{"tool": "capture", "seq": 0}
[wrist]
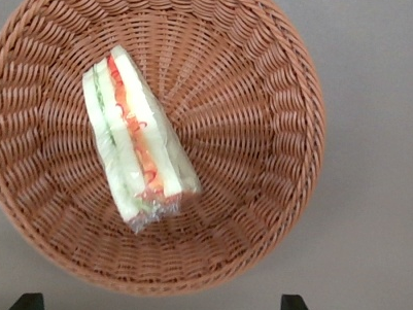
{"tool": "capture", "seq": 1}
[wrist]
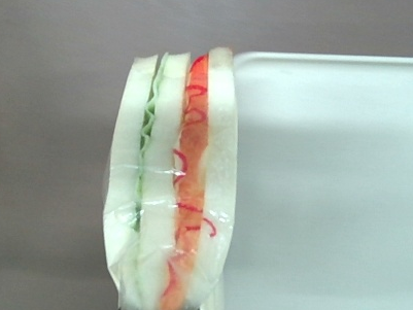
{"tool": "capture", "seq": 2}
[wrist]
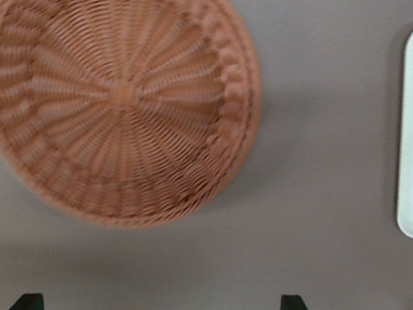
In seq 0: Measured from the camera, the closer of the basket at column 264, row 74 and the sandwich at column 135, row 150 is the sandwich.
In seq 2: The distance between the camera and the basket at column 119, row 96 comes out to 454 millimetres.
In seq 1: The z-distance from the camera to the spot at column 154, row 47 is 263 millimetres.
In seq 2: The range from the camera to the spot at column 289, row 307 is 133 millimetres.
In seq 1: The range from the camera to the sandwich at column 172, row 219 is 130 millimetres.
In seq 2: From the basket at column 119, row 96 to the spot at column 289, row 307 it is 366 millimetres.
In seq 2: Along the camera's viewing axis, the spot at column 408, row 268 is 532 millimetres out.
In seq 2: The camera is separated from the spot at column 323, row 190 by 500 millimetres.
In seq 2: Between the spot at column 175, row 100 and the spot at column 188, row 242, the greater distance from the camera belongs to the spot at column 188, row 242.
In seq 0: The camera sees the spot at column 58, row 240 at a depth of 364 millimetres.
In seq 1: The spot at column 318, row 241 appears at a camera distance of 292 millimetres.
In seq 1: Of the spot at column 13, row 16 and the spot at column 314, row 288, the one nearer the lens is the spot at column 13, row 16.
